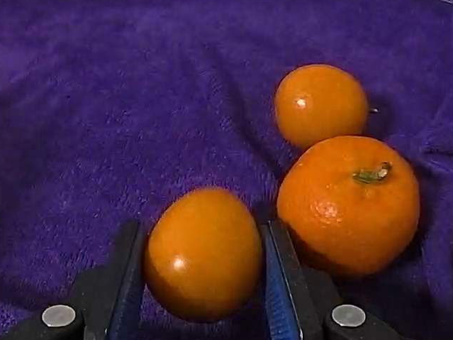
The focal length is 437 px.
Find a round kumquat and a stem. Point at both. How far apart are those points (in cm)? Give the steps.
Round kumquat: pixel (203, 253), depth: about 10.1 cm
Stem: pixel (372, 175), depth: about 11.0 cm
Offset in the image plane: about 4.8 cm
Depth offset = 11.0 - 10.1 = 0.9 cm
Total distance = sqrt(offset in the image plane^2 + depth offset^2) = sqrt(4.8^2 + 0.9^2) = 4.9 cm
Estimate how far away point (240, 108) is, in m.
0.178
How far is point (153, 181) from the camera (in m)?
0.165
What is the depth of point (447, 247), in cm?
11.4
